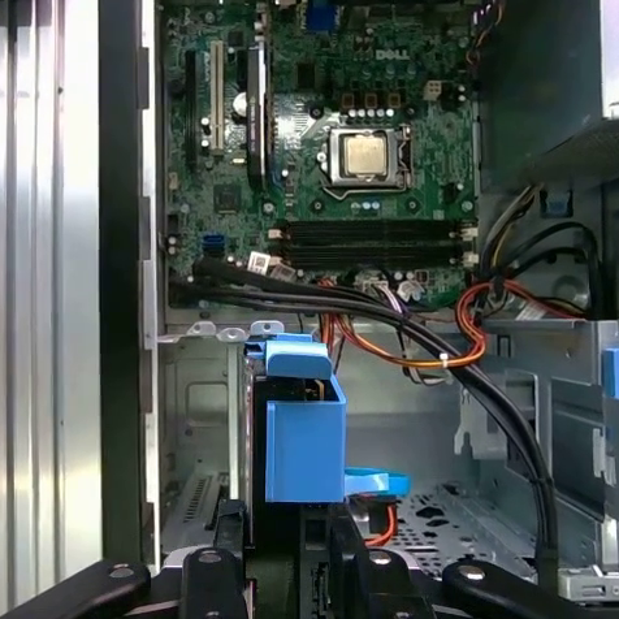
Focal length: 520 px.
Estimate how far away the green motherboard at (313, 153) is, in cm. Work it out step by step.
Real size ≈ 24.2 cm
Edge pixels: (166, 156), (472, 151)
Apparent size = √((472 - 166)² + (156 - 151)²) = 306 px
Distance = focal length × real size / apparent size = 520 × 24.2 / 306 = 41.1 cm
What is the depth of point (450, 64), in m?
0.405
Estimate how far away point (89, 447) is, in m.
0.422
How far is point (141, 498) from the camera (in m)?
0.249
